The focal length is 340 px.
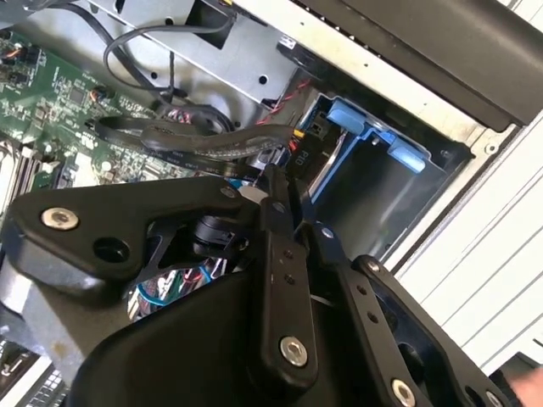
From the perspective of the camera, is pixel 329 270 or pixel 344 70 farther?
pixel 344 70

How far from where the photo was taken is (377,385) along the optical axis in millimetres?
65

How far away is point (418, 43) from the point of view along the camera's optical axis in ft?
0.392

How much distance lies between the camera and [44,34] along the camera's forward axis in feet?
0.920

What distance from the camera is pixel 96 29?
0.265 m

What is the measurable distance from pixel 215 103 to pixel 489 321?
37.0 centimetres

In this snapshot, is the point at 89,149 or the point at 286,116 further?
the point at 89,149

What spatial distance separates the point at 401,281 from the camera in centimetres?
35.7

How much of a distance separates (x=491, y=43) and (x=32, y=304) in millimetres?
157

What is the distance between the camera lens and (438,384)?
8.4 cm

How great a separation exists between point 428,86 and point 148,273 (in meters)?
0.117

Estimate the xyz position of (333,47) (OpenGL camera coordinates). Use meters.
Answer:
(0.023, 0.057, -0.122)

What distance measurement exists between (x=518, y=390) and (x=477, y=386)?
0.627 m

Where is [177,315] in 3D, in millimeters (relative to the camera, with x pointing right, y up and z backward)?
(-19, -23, -70)

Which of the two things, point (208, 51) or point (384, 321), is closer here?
point (384, 321)

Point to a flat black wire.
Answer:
(182, 144)

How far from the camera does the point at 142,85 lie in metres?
0.284

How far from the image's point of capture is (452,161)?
5.65 inches
